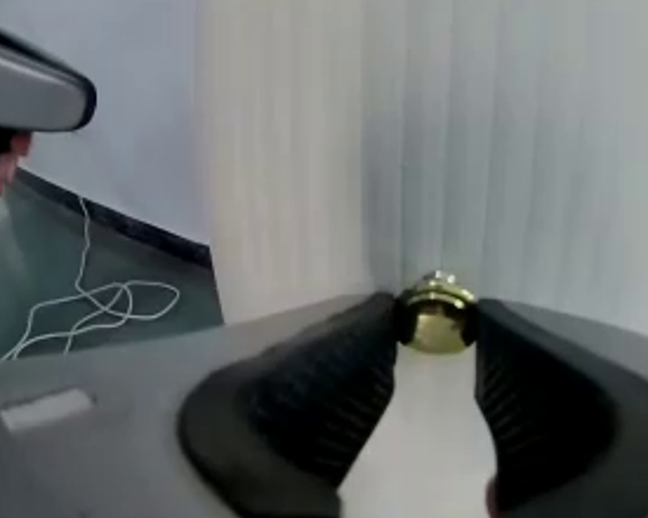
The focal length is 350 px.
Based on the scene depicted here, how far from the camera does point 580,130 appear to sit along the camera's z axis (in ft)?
0.261

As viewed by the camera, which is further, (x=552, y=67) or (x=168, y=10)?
(x=168, y=10)

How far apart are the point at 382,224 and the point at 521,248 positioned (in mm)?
45

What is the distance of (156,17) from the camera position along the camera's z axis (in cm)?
93.2

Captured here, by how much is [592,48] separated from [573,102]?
0.018 metres

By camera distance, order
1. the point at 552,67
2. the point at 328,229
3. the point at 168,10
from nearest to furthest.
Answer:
1. the point at 552,67
2. the point at 328,229
3. the point at 168,10

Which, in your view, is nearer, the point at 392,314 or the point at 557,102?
the point at 557,102

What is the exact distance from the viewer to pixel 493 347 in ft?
0.313

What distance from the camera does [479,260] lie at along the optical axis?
0.346ft

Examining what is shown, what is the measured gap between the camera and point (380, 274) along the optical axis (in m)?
0.120

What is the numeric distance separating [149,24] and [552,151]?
1270 millimetres

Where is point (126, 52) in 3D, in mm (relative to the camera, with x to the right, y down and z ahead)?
(-720, -622, 1069)

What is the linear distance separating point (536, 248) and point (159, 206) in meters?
1.417

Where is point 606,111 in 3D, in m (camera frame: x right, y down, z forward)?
(0.081, -0.038, 0.075)

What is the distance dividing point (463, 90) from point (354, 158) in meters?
0.039

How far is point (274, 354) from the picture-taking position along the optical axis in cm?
8.7

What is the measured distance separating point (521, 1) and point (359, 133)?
0.205 feet

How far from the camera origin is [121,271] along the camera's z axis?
1350mm

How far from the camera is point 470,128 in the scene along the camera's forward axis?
0.088m

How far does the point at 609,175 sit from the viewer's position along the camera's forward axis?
0.084 meters

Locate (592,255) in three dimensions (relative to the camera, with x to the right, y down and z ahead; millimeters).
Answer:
(86, 5, 98)

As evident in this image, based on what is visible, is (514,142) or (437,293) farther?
(437,293)

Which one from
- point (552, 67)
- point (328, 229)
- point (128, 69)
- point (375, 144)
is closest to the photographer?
point (552, 67)
